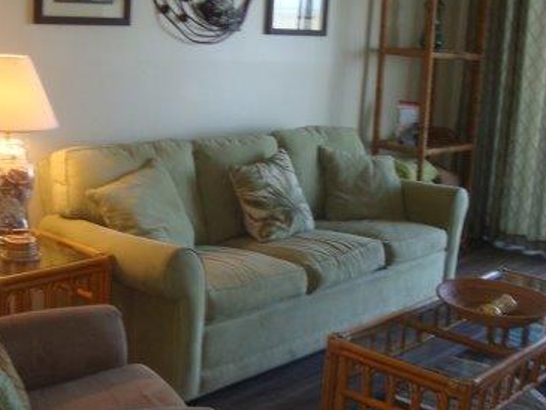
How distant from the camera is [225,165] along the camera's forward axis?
12.8 feet

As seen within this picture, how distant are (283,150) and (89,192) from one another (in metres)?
1.21

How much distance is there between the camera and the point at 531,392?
3459 millimetres

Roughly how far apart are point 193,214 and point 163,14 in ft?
3.09

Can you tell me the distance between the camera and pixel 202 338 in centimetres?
302

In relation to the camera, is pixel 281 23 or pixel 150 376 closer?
pixel 150 376

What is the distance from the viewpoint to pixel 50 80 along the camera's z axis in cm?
348

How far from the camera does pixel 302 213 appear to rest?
12.9ft

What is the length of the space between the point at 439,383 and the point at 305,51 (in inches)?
102

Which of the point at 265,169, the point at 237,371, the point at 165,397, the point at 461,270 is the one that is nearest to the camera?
the point at 165,397

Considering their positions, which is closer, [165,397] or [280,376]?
[165,397]

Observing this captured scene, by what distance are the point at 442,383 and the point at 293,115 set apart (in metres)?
2.45

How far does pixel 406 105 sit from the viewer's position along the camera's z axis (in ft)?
17.5

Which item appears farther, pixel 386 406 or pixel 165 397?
pixel 386 406

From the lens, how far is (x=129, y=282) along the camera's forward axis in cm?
300

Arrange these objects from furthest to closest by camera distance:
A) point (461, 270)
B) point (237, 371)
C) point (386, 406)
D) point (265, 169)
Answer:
point (461, 270), point (265, 169), point (237, 371), point (386, 406)

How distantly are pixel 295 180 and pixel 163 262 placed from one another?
1308 mm

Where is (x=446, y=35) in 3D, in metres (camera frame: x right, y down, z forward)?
(1.17, -1.15, 5.76)

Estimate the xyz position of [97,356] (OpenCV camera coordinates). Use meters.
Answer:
(-0.49, 0.42, 2.36)

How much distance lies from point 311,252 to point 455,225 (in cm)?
114

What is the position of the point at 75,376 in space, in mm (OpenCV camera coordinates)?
(-544, 472, 2332)

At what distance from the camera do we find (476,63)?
18.2 ft

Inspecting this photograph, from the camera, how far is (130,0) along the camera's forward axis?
371 cm
